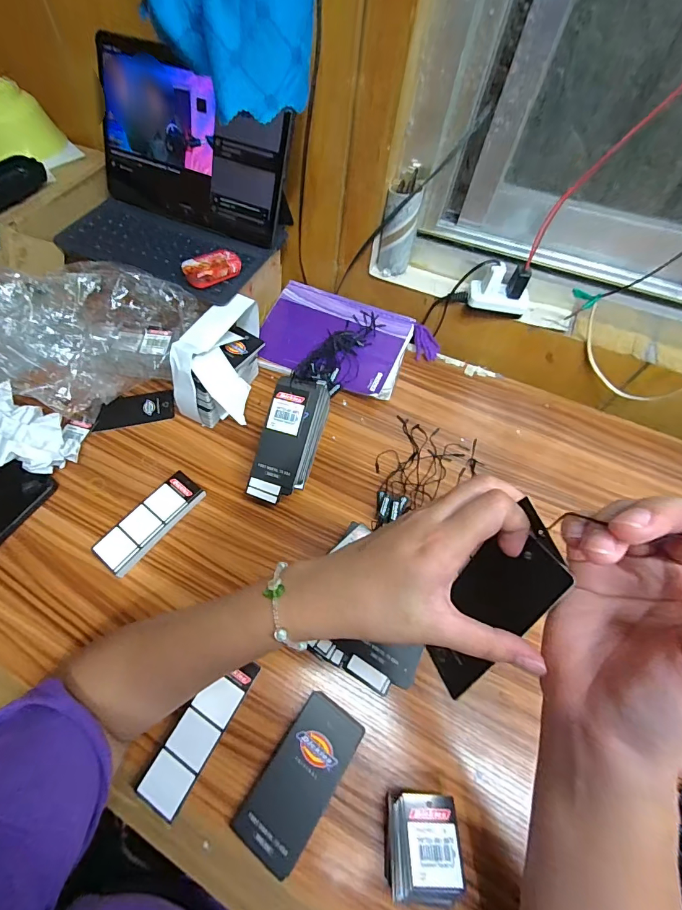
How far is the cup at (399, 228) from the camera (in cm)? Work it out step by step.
Edge pixels: (405, 193), (385, 278)
True size ≈ 11.2 cm
Size in pixels = sqrt((405 - 385)^2 + (278 - 193)^2) = 87 px
Focal length ≈ 390 px
Depth = focal length * true size / size in pixels = 390 * 11.2 / 87 = 50.2 cm
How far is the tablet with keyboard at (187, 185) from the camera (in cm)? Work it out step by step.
Edge pixels: (160, 43), (115, 263)
True size ≈ 27.0 cm
Size in pixels = sqrt((160 - 115)^2 + (263 - 43)^2) = 225 px
Depth = focal length * true size / size in pixels = 390 * 27.0 / 225 = 46.8 cm
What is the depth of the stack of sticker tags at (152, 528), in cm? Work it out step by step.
Edge pixels: (104, 565), (192, 480)
True size ≈ 13.0 cm
Size in pixels = sqrt((192 - 104)^2 + (565 - 480)^2) = 122 px
Depth = focal length * true size / size in pixels = 390 * 13.0 / 122 = 41.6 cm
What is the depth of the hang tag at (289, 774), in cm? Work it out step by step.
Edge pixels: (338, 705), (256, 856)
True size ≈ 13.8 cm
Size in pixels = sqrt((338 - 256)^2 + (856 - 705)^2) = 172 px
Depth = focal length * true size / size in pixels = 390 * 13.8 / 172 = 31.3 cm
